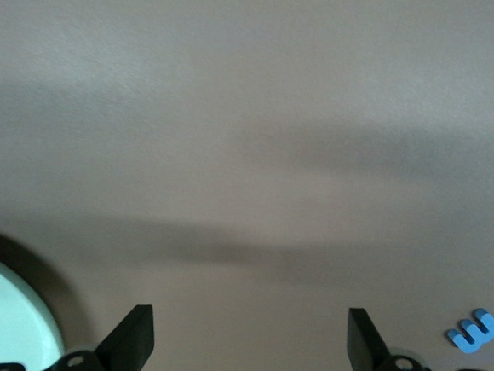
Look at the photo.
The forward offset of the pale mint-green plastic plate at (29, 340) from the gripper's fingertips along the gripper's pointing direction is 3.2 inches.
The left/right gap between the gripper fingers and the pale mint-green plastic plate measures 6.9 inches left.
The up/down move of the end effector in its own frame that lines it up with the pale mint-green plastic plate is 2.1 inches down.
